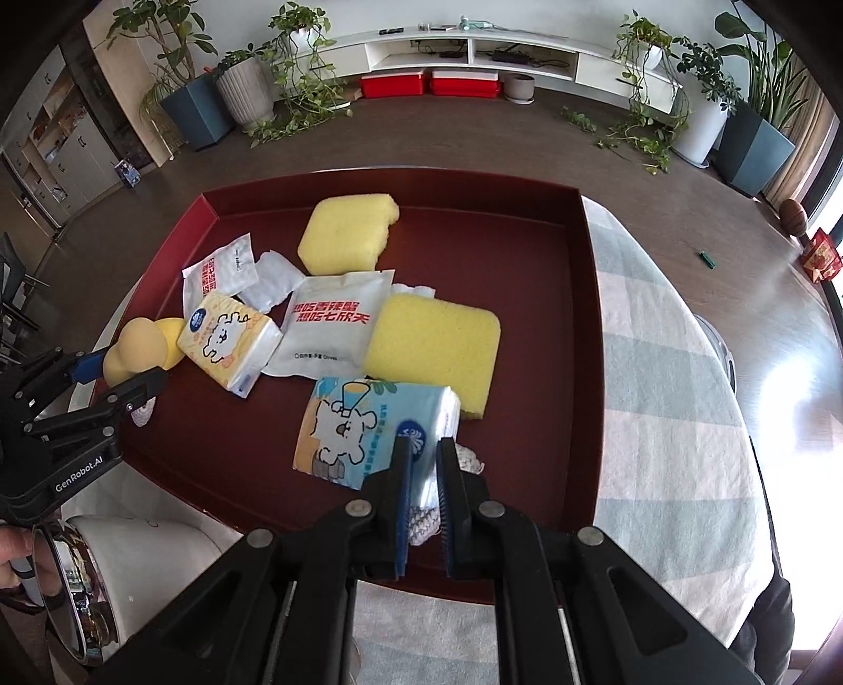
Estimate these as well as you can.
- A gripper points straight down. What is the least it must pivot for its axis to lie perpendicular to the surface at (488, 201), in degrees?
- 86 degrees
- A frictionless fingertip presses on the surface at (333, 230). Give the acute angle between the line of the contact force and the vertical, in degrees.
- 4 degrees
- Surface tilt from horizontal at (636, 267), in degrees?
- 0 degrees
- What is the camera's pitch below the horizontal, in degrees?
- 63 degrees
